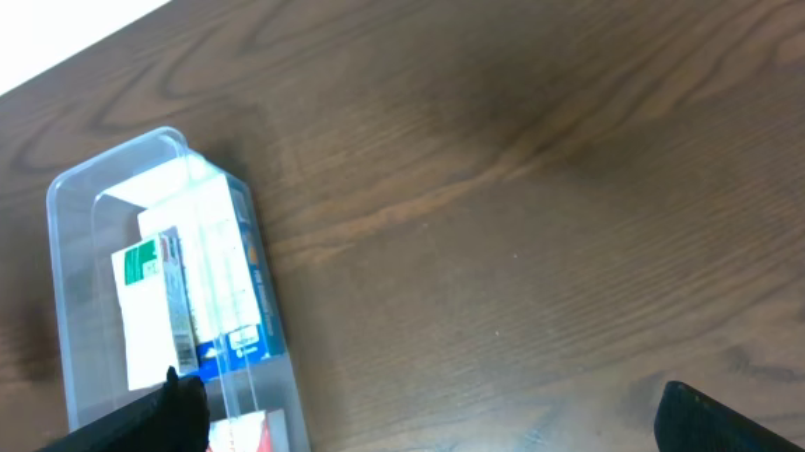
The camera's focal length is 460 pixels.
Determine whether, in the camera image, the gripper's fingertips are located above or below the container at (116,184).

below

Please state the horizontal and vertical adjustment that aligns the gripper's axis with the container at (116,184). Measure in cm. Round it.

left 27 cm / down 4 cm

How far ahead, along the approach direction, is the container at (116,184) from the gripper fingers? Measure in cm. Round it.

30 cm

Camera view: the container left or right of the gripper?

left

